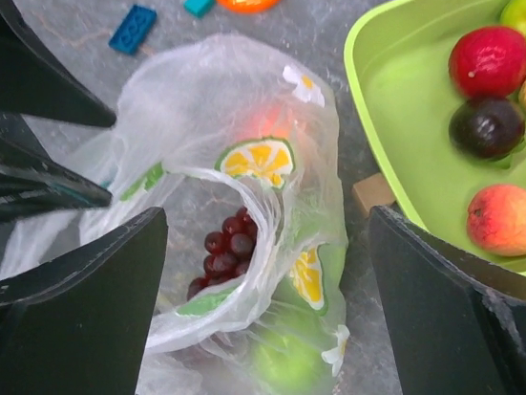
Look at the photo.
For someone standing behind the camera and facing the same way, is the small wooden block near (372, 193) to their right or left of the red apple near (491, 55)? left
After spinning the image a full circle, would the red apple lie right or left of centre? right
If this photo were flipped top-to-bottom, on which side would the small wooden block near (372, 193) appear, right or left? right
